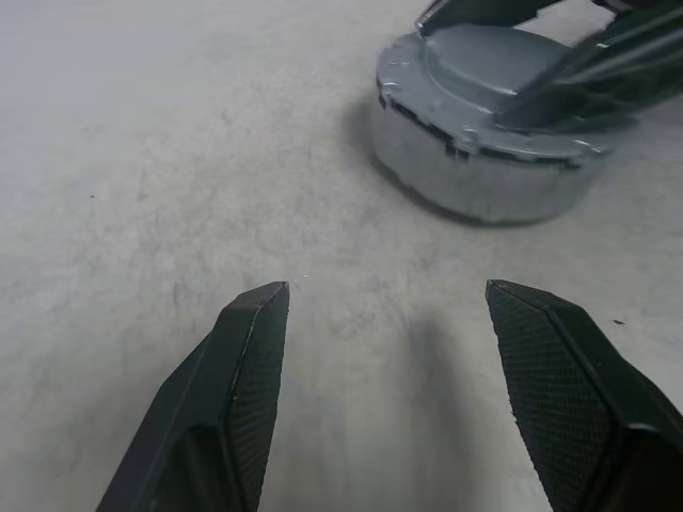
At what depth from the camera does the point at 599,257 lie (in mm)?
141

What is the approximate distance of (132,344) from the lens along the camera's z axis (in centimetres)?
11.7

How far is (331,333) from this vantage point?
4.69 inches

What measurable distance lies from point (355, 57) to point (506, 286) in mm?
159

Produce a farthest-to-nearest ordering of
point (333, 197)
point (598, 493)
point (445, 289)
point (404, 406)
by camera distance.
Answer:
point (333, 197) > point (445, 289) > point (404, 406) > point (598, 493)

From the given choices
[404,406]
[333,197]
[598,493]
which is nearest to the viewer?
[598,493]

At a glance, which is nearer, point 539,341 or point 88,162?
point 539,341

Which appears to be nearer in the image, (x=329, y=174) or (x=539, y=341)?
(x=539, y=341)

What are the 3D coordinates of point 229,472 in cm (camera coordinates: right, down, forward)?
(-1.7, 3.2, 6.2)

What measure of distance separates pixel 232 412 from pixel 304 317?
0.199 feet

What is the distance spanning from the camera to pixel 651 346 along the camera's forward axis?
11.9 cm

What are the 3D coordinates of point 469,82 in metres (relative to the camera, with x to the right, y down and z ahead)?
(0.041, -0.057, 0.136)

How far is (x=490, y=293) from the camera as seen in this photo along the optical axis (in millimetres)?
109

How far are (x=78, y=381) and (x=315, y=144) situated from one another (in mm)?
115

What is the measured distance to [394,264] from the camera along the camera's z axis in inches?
5.28

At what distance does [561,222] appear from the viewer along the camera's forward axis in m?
0.150

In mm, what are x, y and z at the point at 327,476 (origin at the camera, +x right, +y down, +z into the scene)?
(-3, 50, 97)

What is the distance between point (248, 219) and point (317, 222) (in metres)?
0.024

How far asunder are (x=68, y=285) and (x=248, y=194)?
64mm

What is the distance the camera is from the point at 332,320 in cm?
12.1

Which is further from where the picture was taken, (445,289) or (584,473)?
(445,289)

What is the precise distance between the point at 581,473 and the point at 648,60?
0.104 metres

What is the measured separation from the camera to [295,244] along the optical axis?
139mm
